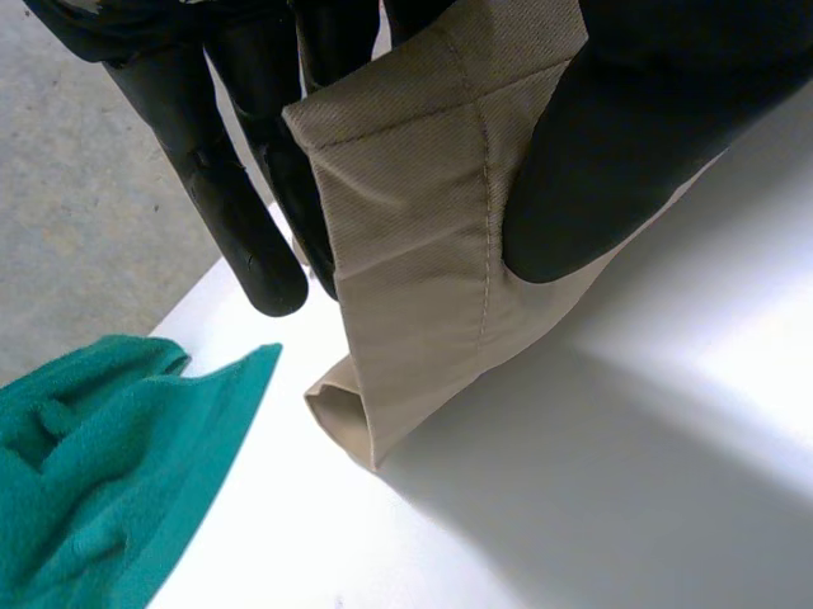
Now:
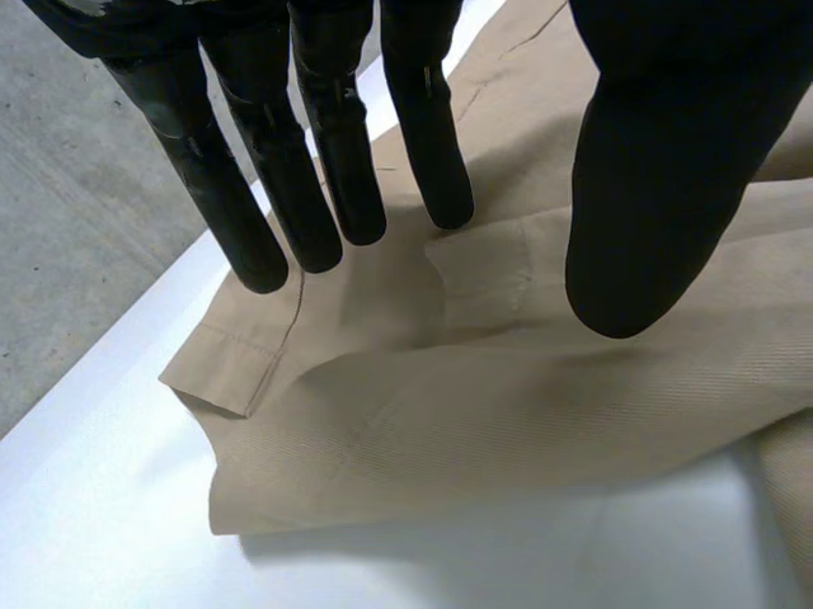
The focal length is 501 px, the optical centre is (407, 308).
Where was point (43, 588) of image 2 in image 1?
[265, 328]
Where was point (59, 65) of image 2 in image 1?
out of view
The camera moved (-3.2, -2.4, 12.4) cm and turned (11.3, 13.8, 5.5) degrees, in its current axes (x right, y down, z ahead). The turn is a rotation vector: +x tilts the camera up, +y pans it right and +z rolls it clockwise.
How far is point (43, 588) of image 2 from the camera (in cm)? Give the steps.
Match in image 1: (265, 328)
Lens distortion: small
With the camera's turn undone = (265, 328) rotated by (-11.3, -13.8, -5.5) degrees = (123, 459)
Parallax in y = 459 − 588 = -129 px
Pixels from centre = 459 − 308 = 151 px
Depth = (focal length × move down − pixels from centre × move ahead) / parallax = (501 × (-2.4) − 151 × 12.4) / (-129) = (-1202.4 − 1872.4) / (-129) = -3074.8 / (-129) = 23.8 cm
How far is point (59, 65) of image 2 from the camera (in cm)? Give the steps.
Match in image 1: out of view, so can't triangulate
Depth by eye ≈ 48.3 cm
